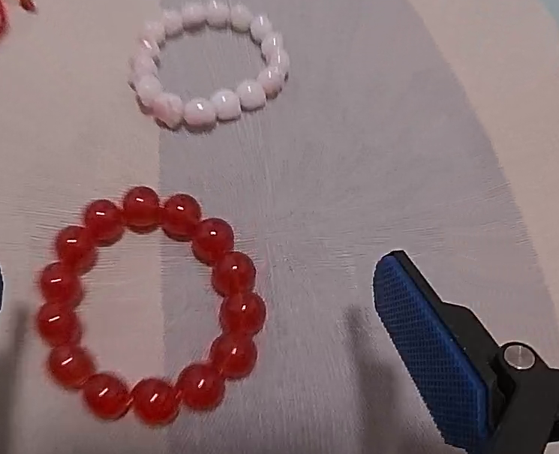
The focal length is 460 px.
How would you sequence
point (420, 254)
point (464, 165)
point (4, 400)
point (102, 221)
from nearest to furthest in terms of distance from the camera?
point (4, 400), point (102, 221), point (420, 254), point (464, 165)

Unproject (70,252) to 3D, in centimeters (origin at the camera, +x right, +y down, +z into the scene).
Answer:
(-6.4, 1.0, 13.4)

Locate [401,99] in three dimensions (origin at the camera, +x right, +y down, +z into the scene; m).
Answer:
(0.057, -0.055, 0.200)

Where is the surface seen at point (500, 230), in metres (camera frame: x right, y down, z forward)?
(0.090, 0.005, 0.174)

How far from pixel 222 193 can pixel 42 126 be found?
2.93 inches

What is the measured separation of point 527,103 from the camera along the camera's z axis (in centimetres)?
21.9

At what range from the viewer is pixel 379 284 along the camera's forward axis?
12.1 cm

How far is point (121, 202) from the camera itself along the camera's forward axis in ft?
0.49

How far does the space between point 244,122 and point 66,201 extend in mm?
75

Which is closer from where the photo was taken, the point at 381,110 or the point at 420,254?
the point at 420,254

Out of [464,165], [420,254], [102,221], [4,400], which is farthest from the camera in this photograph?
[464,165]

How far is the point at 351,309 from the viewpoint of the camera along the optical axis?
0.15 m

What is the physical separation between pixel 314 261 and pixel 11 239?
0.10 m

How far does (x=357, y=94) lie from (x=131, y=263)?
0.12 m

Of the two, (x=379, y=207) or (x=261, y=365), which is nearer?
(x=261, y=365)

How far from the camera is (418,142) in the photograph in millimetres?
189

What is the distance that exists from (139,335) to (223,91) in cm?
9.9

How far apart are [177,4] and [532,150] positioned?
191 mm

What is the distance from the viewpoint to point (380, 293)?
120 mm

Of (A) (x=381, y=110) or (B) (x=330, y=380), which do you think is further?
(A) (x=381, y=110)

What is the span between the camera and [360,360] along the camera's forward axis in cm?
14.1

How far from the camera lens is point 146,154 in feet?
0.53

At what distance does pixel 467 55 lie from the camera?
0.752 feet
